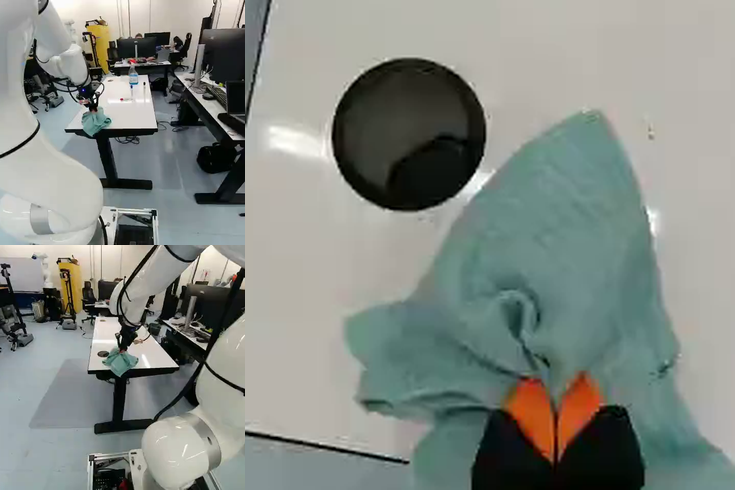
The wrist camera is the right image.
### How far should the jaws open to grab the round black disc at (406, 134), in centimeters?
Just about 9.0 cm.

